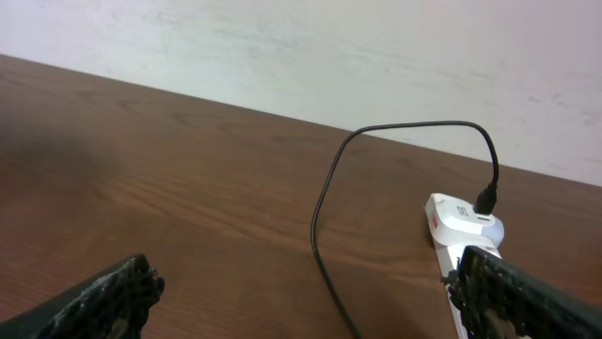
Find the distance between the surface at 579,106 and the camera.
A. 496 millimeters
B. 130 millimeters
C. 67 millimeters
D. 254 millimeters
A

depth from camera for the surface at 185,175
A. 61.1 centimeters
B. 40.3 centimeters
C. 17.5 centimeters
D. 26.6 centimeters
B

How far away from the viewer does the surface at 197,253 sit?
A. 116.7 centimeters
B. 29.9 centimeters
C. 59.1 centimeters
B

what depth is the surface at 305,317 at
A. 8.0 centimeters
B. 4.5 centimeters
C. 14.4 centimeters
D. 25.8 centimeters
D

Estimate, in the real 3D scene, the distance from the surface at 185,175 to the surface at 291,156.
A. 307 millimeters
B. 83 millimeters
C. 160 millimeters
C

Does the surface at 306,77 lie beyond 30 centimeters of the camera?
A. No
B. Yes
B

